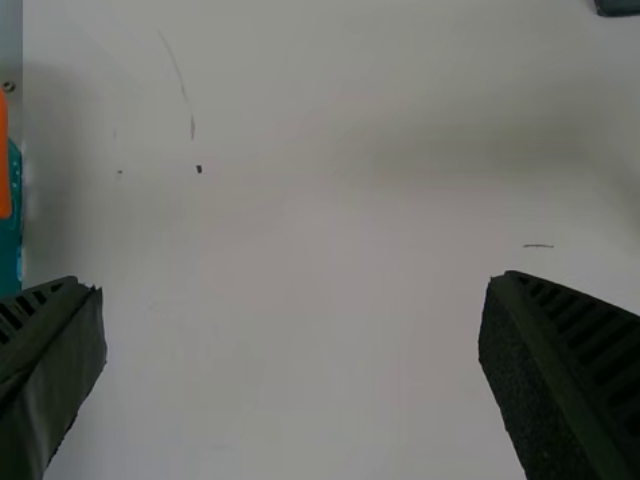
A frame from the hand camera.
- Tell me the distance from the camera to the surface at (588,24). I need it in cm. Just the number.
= 45.0
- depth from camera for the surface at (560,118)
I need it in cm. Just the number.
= 42.0
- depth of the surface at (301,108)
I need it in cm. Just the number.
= 41.2
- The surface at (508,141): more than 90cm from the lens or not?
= Nope
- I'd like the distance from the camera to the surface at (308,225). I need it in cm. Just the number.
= 38.2
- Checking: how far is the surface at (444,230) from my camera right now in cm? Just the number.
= 38.6
